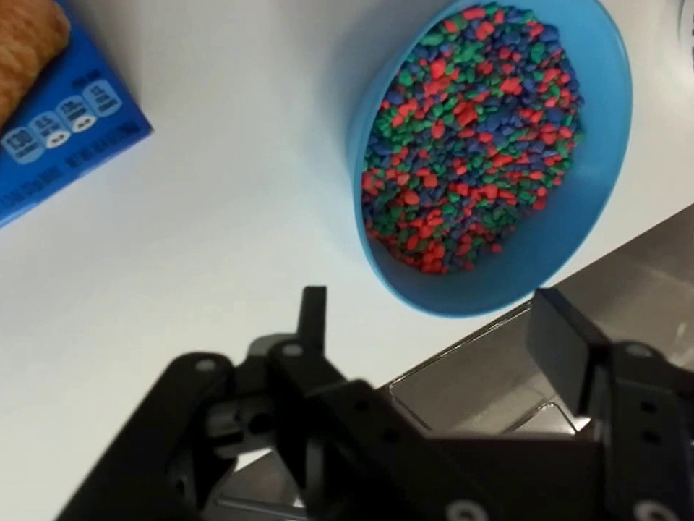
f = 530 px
(1) What's the extra depth of the desk at x=211, y=261 beyond the surface at x=584, y=415? Give it in centimeters. Roughly is fine. Number only.
Solution: 15
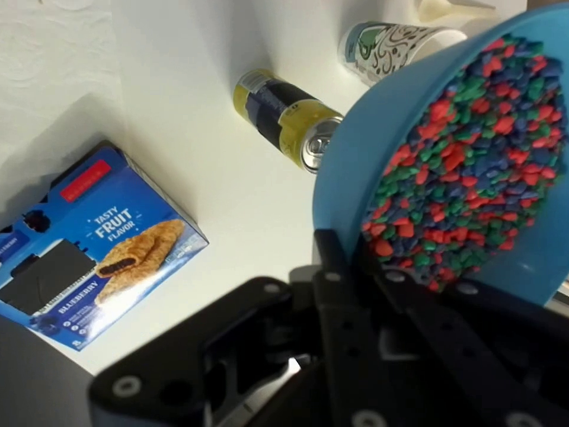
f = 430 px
(2) What's the extra depth of the surface at x=379, y=130 beyond the surface at x=360, y=361? Give it in centimeters. Roughly is fine. Number only.
Solution: 6
